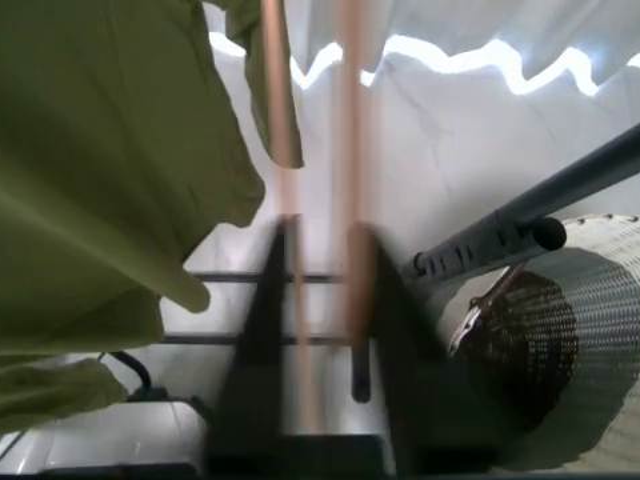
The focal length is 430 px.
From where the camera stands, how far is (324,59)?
3.782ft

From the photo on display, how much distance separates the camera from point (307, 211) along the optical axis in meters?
1.087

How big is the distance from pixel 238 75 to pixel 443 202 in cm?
63.8

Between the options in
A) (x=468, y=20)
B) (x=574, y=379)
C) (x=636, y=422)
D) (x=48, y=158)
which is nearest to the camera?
(x=48, y=158)

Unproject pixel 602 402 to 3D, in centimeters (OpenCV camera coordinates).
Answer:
(47.5, 27.4, 75.6)

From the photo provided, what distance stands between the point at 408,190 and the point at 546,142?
16.21 inches

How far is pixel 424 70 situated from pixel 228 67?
53.5 centimetres

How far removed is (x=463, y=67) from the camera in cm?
121.2

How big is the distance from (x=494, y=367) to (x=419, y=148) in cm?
56.8

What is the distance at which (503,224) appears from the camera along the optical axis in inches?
13.32

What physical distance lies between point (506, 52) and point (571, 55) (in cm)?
17.1

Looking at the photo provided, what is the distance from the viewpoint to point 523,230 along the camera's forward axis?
320 mm

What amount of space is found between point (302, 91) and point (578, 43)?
0.726 metres

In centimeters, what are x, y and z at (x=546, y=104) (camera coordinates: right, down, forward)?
(62.0, -37.3, 122.4)

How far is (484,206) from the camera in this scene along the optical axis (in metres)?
1.140

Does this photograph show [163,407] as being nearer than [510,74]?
Yes

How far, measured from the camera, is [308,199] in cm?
109.2

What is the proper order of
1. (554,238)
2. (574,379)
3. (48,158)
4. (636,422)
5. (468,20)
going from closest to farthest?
(48,158)
(554,238)
(636,422)
(574,379)
(468,20)

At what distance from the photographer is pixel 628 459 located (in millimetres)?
621

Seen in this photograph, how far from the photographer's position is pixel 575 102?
4.050 ft

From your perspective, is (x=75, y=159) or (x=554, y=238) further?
(x=554, y=238)

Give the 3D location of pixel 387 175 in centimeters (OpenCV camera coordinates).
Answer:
(17.2, -16.8, 113.2)

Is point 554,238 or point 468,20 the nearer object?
point 554,238
